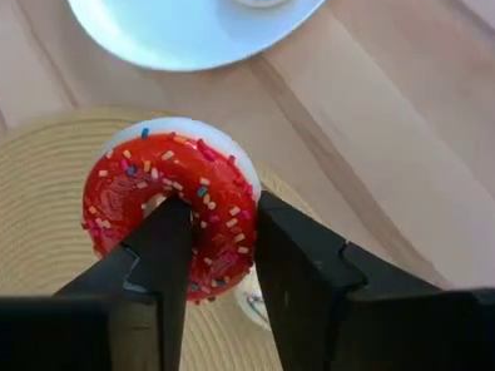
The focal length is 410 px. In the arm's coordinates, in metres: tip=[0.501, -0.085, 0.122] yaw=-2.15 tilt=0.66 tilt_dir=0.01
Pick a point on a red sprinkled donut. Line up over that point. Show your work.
Red sprinkled donut: at (219, 203)
Going straight down, the gripper lands at: (228, 212)
Gap right in the picture ≈ 0.003 m
Gap up in the picture ≈ 0.002 m
Picture right, in the arm's axes = (cos(yaw), sin(yaw)) = (cos(-2.15), sin(-2.15)) = (-0.547, -0.837)
Picture up, in the arm's axes = (-sin(yaw), cos(yaw)) = (0.837, -0.547)
Move = gap right × picture right + gap up × picture up = 0.003 × (-0.547, -0.837) + 0.002 × (0.837, -0.547) = (0.000, -0.004) m
New position = tip + move = (0.501, -0.085) + (0.000, -0.004) = (0.501, -0.089) m
Distance to move = √(0.000² + (-0.004)²) = 0.004 m
Lined up before moving (within 0.02 m)? 0.004 < 0.02, so yes
